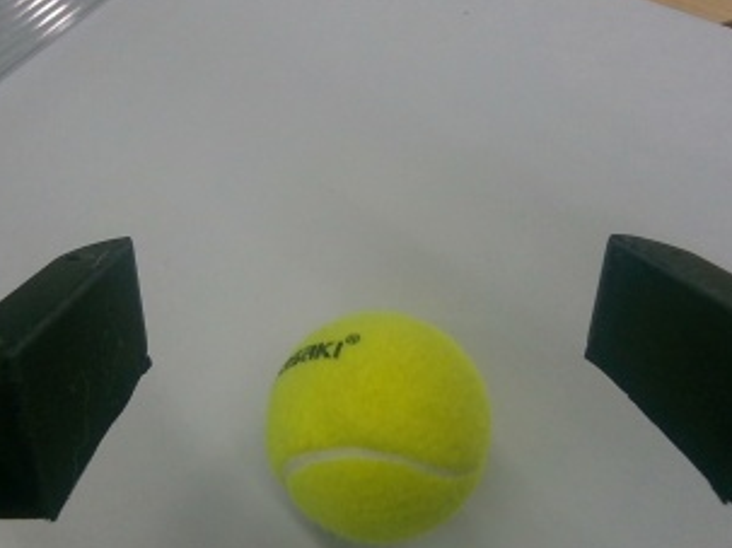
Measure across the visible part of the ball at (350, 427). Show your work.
Physical size ≈ 6.1 cm
Edges: (266, 427), (489, 427)
Size in pixels = 489 - 266 = 223 px
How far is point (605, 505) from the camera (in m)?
0.168
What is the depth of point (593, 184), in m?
0.219
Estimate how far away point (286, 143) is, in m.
0.255
